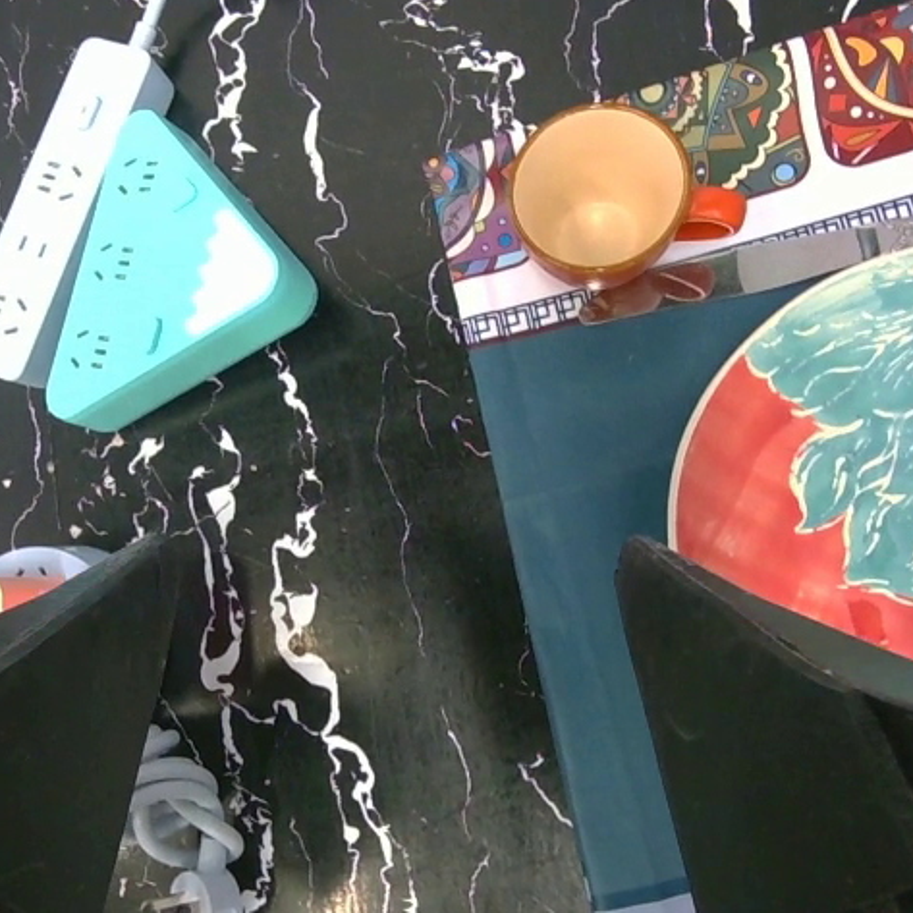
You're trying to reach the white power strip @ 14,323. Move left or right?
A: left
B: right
A
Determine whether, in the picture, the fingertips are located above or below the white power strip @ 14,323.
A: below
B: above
A
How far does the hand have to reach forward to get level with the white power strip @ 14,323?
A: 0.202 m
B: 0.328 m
A
